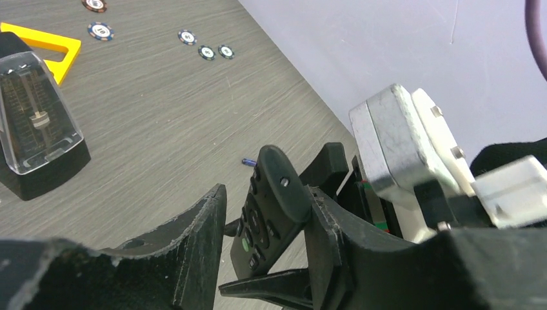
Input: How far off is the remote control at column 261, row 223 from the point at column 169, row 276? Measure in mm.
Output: 93 millimetres.
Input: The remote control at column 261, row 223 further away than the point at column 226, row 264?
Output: No.
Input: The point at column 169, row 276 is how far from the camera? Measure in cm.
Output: 6.2 centimetres.
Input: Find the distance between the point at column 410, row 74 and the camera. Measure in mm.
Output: 663 millimetres.
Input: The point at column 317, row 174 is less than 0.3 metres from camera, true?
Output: Yes.
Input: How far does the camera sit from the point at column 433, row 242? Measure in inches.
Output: 1.6 inches.
